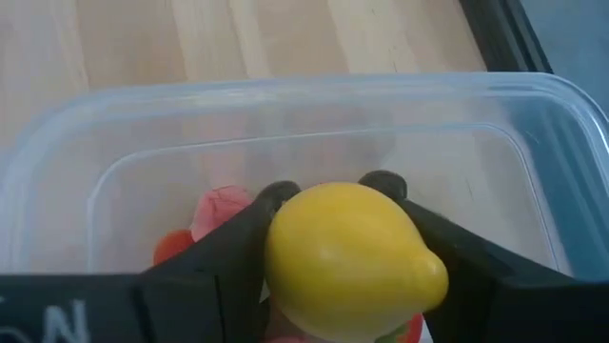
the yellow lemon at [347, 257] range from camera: 7.3 cm.
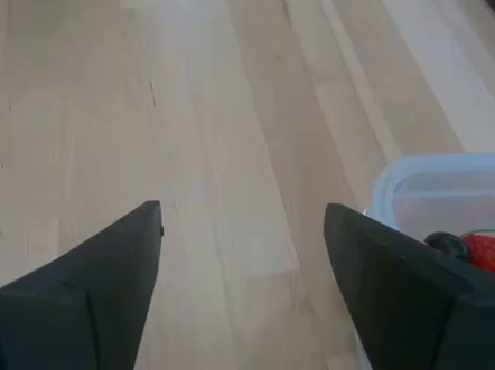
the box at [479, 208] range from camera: 23.2 cm.
